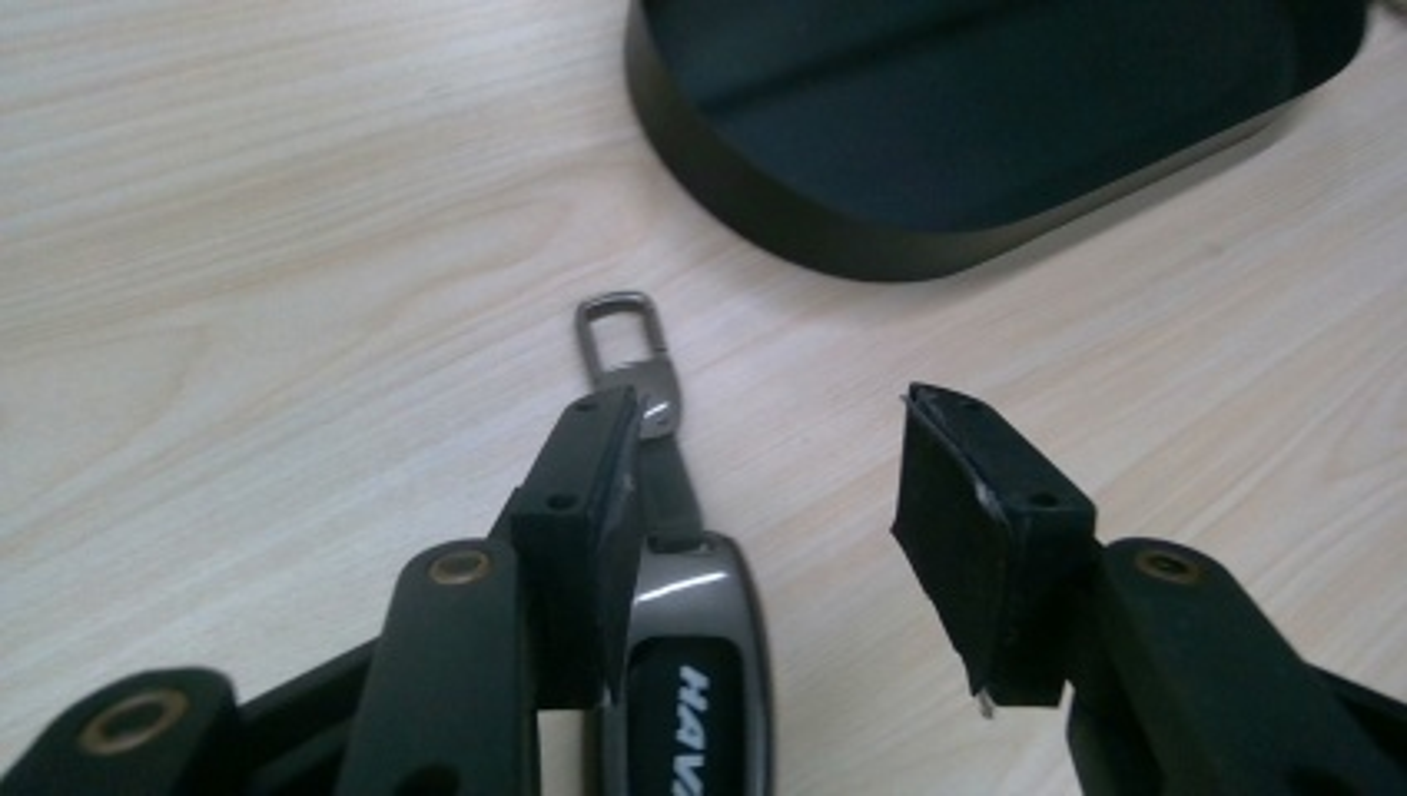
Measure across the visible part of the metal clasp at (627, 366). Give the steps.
Physical size ≈ 2.0 cm
Endpoints: (592, 377), (666, 355)
Size in the image = √((666 - 592)² + (377 - 355)²) = 77 px
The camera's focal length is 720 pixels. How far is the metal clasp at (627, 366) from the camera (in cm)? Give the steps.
Depth = focal length × physical size / size in the image = 720 × 2.0 / 77 = 18.7 cm
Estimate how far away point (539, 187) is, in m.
0.201
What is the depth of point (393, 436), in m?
0.171
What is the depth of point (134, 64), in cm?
18.8
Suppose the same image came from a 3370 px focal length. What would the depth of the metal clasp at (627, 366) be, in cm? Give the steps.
Depth = focal length × physical size / size in the image = 3370 × 2.0 / 77 = 87.5 cm
